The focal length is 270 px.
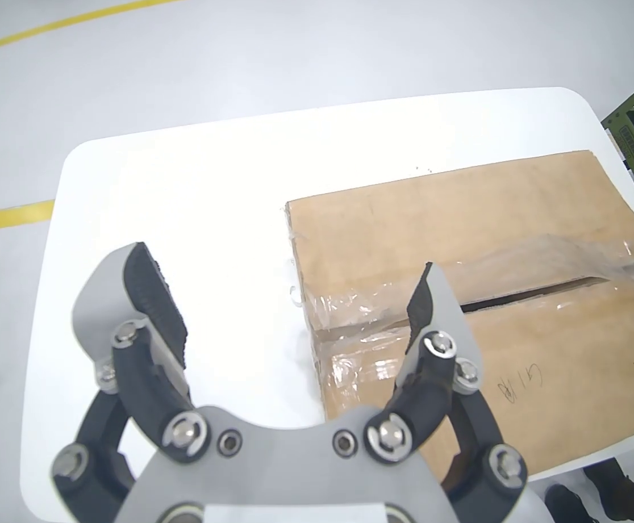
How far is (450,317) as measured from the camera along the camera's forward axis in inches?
4.01

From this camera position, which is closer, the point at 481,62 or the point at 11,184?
the point at 11,184

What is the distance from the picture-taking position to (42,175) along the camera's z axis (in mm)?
1063

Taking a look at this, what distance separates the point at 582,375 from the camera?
0.209m

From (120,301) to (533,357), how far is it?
0.269 m

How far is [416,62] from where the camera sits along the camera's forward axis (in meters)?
1.365

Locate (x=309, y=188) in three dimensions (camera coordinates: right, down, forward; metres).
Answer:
(-0.012, -0.117, 0.431)

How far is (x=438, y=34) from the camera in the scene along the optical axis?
1436mm

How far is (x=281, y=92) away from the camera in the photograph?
1.260 metres

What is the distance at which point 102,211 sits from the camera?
408 millimetres

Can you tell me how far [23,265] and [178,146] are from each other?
43.30 inches

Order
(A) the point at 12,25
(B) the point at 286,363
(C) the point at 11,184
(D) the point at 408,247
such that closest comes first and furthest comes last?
(D) the point at 408,247 → (B) the point at 286,363 → (C) the point at 11,184 → (A) the point at 12,25

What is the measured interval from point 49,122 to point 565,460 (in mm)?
1990

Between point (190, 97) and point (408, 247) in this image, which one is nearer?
point (408, 247)

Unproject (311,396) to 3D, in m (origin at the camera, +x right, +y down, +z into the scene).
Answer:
(-0.008, 0.171, 0.348)

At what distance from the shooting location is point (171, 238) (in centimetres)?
40.0

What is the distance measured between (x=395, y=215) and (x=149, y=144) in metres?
0.452

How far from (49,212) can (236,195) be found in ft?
3.881

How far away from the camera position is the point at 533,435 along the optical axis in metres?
0.198

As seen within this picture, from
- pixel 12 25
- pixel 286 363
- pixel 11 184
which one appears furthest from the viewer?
pixel 12 25

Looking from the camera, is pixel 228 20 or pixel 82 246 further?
pixel 228 20

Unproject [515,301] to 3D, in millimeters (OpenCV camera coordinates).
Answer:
(160, 32, 228)

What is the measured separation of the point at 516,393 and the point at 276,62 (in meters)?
1.616
